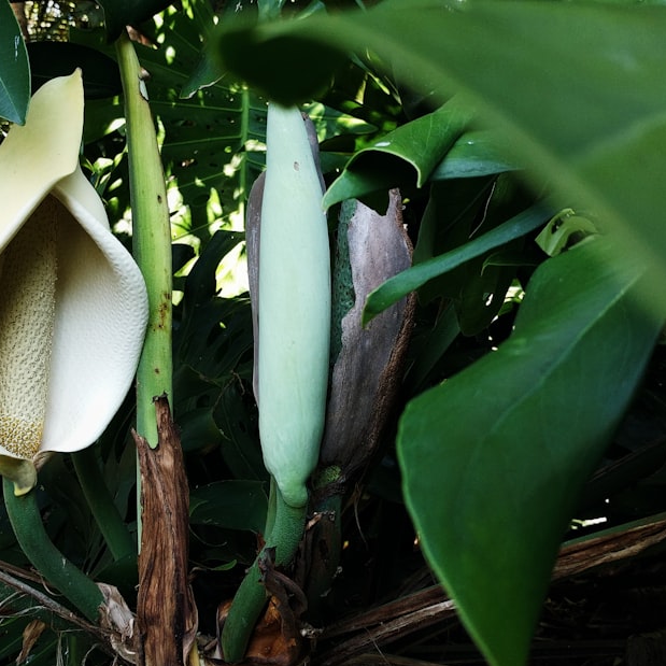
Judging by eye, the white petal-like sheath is 65.9 centimetres from the camera.
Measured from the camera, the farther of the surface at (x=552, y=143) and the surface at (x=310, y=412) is the surface at (x=310, y=412).
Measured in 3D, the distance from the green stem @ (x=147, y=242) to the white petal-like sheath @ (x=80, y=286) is 5.4 centimetres.
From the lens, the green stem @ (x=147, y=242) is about 63.4 centimetres away.
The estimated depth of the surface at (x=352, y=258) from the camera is 61.2 centimetres.
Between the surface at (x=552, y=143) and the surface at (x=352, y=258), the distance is 33.9 centimetres.
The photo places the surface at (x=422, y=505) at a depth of 34.7 centimetres.
